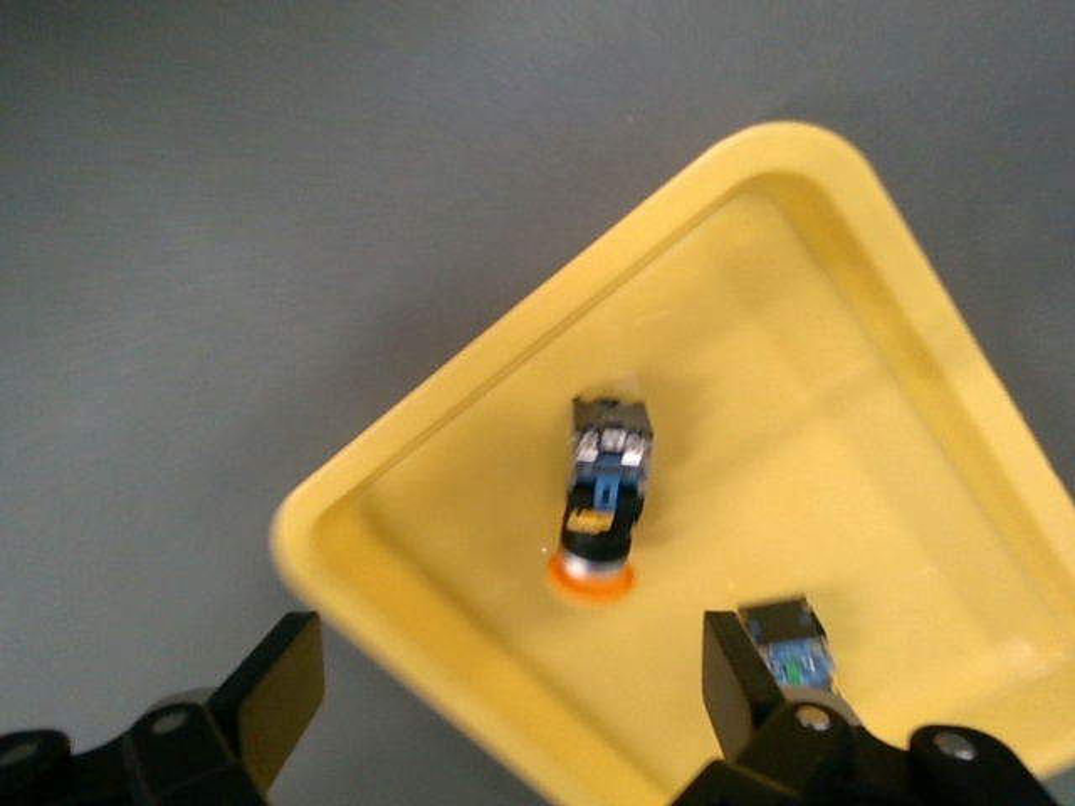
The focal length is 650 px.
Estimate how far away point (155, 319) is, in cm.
26.0
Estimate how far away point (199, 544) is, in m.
0.303
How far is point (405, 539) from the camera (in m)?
0.295
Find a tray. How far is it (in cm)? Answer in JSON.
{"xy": [807, 336], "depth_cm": 25.5}
